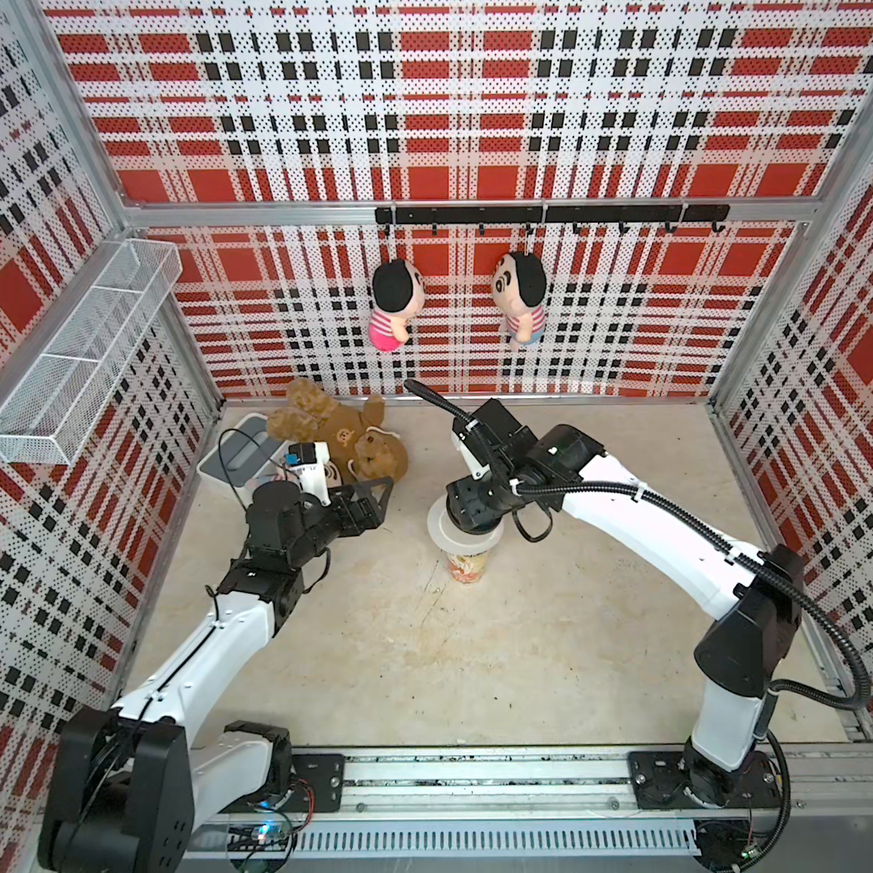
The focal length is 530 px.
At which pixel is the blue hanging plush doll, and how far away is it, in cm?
(519, 278), 93.4 cm
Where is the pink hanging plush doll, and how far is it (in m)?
(400, 292), 0.939 m
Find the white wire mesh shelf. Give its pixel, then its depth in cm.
(133, 280), 90.0 cm
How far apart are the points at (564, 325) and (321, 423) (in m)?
0.558
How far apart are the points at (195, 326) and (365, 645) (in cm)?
74.2
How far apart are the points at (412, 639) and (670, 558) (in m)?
0.517
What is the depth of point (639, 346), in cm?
119.0
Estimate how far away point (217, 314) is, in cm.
109.8
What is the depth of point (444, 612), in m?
0.914
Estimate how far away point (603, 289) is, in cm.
107.6
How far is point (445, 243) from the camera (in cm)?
98.6
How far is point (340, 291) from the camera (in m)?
1.070
